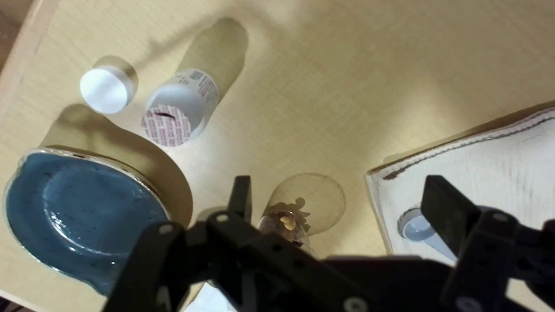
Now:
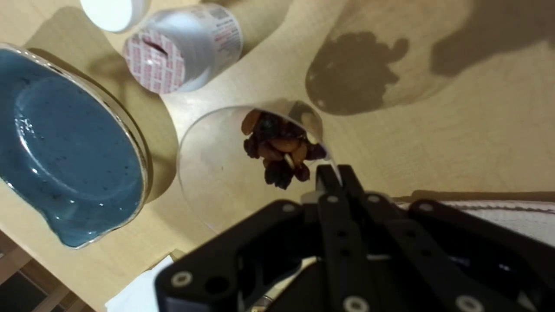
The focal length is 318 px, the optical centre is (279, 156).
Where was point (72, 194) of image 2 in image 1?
[107, 257]
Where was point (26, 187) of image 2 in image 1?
[67, 265]
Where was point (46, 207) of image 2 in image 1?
[90, 276]
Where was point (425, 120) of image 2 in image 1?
[372, 103]
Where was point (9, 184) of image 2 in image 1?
[54, 268]
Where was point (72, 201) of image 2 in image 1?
[113, 262]
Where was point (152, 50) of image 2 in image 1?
[163, 118]
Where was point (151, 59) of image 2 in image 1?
[163, 124]
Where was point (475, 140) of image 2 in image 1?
[413, 106]
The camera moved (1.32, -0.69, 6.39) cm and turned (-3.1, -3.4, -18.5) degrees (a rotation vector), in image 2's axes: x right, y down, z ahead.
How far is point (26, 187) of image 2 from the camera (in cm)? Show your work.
Same point in image 1: (67, 265)
Lens distortion: small
Corrected for the turn = (67, 265) rotated by (3.1, 3.4, 18.5) degrees = (76, 177)
Shift in x = 76 − 26 = 50 px
Pixels from centre = 76 − 279 = -203 px
Depth = (focal length × move right − pixels from centre × move ahead) / shift = (318 × 1.32 − (-203) × 6.39) / 50 = (419.76 − (-1297.17)) / 50 = 1716.93 / 50 = 34.3 cm
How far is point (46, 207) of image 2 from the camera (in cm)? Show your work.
Same point in image 1: (90, 276)
Lens distortion: small
Corrected for the turn = (90, 276) rotated by (3.1, 3.4, 18.5) degrees = (93, 194)
Shift in x = 93 − 46 = 47 px
Pixels from centre = 93 − 279 = -186 px
Depth = (focal length × move right − pixels from centre × move ahead) / shift = (318 × 1.32 − (-186) × 6.39) / 47 = (419.76 − (-1188.54)) / 47 = 1608.3 / 47 = 34.2 cm
